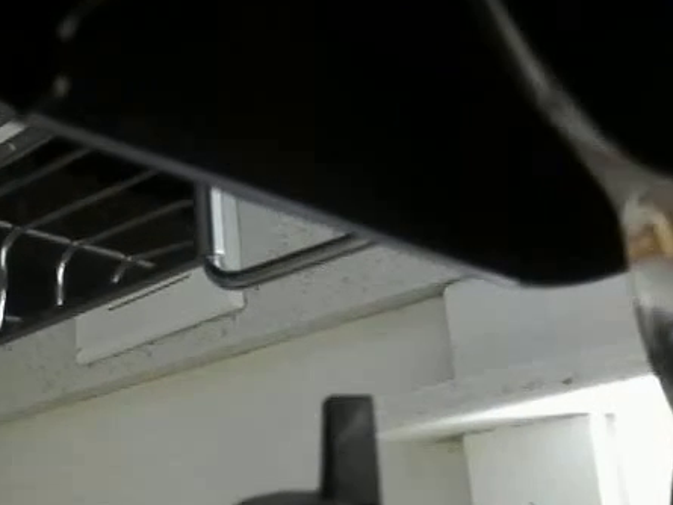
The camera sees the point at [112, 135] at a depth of 12 cm.
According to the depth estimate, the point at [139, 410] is 60 cm from the camera.
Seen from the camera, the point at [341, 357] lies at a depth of 52 cm.
